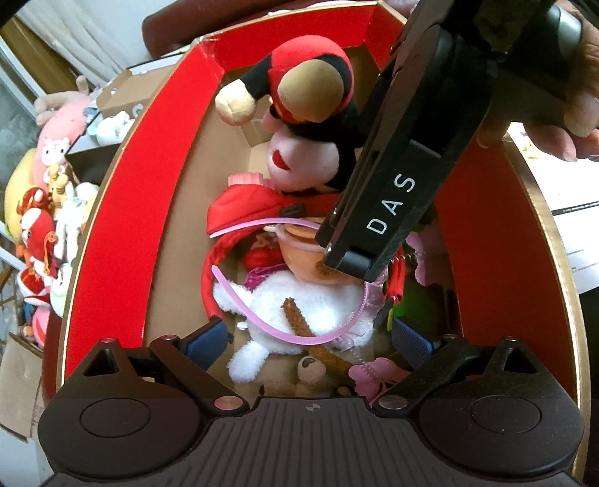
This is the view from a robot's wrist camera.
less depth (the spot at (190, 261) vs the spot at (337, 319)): the spot at (337, 319)
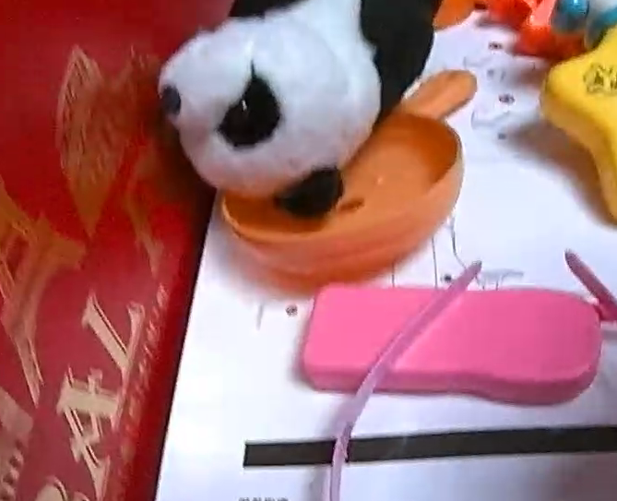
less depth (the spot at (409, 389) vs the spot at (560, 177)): the spot at (409, 389)
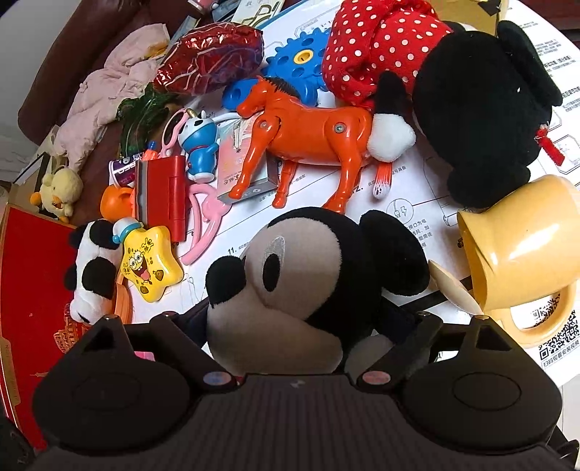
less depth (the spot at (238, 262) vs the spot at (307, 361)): the spot at (307, 361)
